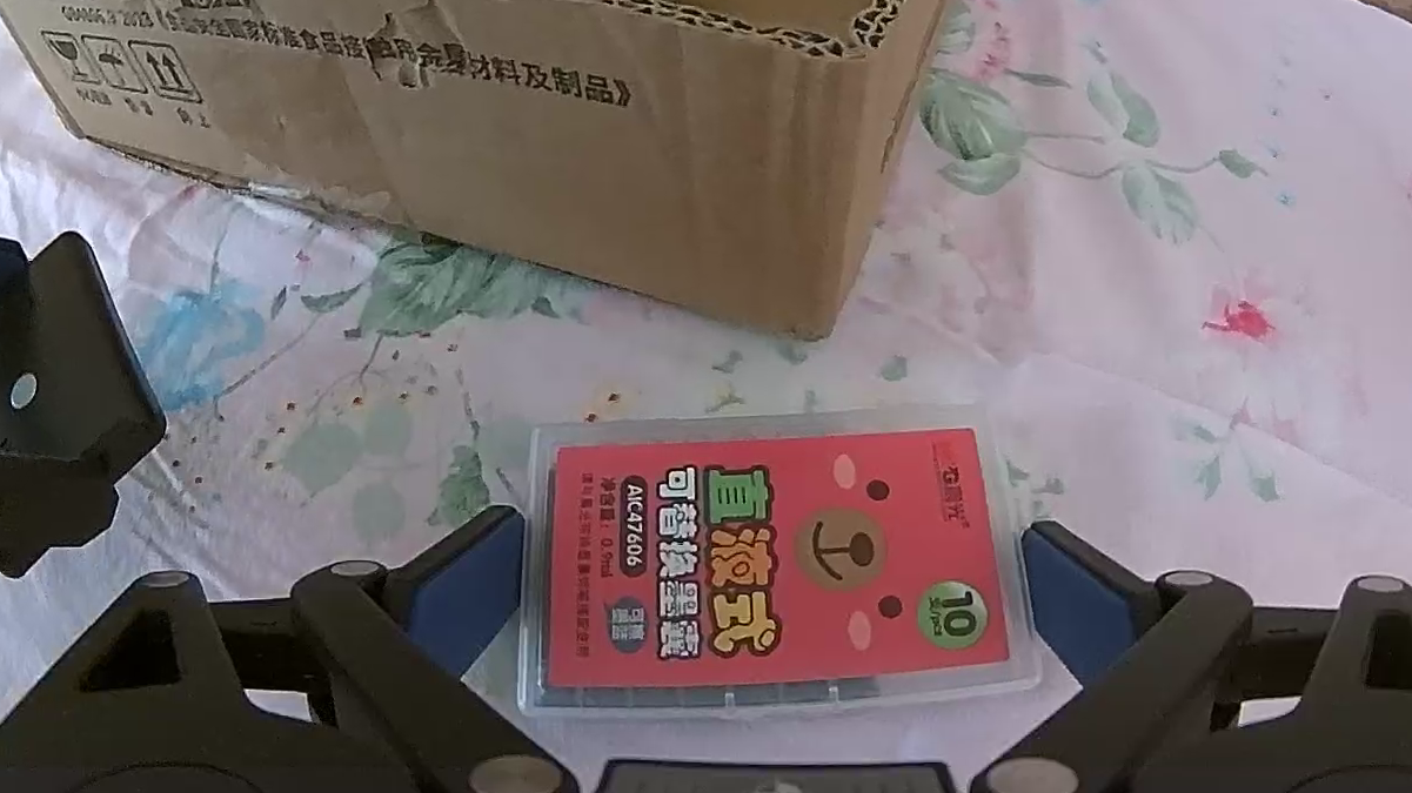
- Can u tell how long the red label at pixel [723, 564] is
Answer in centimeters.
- around 7 cm
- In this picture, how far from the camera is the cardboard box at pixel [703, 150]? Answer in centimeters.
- around 13 cm
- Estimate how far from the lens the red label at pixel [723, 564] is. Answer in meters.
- around 0.14 m
